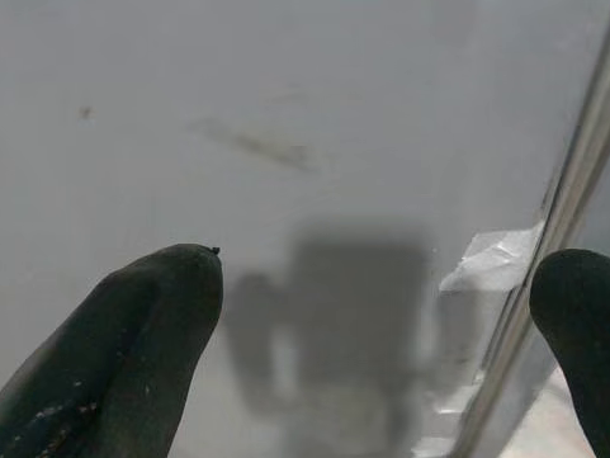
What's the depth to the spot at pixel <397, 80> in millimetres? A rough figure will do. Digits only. 134
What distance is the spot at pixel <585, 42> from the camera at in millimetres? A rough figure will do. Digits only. 125
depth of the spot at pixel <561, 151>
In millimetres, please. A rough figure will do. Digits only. 150
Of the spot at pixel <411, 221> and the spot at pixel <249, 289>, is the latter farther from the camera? yes
